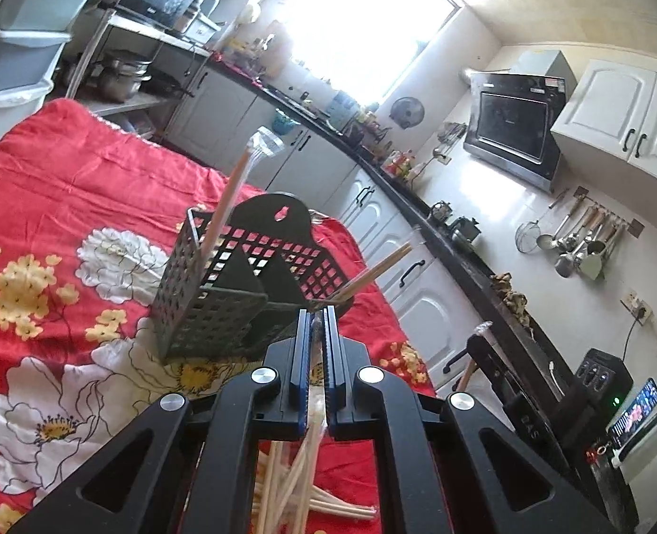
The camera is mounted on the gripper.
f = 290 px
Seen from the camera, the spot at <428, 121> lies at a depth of 227 cm.
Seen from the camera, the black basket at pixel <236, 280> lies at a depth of 25 cm.
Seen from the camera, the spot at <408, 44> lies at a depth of 199 cm.
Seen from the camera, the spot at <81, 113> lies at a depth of 34 cm.
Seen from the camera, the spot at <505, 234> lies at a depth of 133 cm.
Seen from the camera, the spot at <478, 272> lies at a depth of 113 cm.
